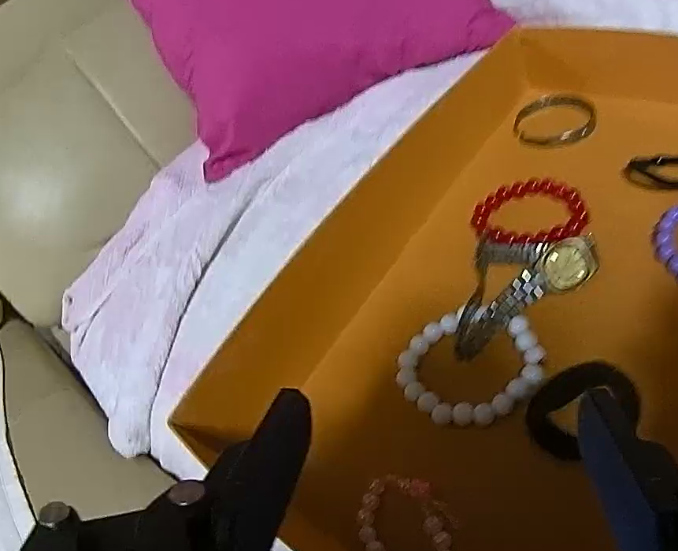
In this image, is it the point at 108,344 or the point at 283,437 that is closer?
the point at 283,437

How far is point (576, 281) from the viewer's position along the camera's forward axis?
0.685 feet

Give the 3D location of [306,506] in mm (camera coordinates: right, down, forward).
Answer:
(-19, 105, 204)

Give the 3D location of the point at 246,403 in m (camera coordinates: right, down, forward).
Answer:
(-0.047, 0.061, 0.227)

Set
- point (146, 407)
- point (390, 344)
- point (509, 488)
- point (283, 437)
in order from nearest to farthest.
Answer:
point (283, 437) → point (509, 488) → point (390, 344) → point (146, 407)

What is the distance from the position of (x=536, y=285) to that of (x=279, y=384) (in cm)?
13.7

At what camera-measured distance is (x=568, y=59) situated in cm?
31.2

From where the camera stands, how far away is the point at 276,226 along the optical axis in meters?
0.36

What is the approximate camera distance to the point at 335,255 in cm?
25.0

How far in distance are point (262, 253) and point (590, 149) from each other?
239 millimetres

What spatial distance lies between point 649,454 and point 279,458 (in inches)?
2.90

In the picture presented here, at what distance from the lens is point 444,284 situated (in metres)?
0.26

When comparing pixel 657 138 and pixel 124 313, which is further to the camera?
pixel 124 313

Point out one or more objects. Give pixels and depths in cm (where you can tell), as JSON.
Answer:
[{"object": "cream leather sofa", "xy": [9, 173]}, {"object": "gold wristwatch", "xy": [568, 263], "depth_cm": 21.2}, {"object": "pink bead bracelet", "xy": [406, 531]}]

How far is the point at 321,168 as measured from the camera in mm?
398

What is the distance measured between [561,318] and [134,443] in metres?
0.30

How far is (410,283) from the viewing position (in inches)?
10.51

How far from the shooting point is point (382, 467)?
0.20 metres
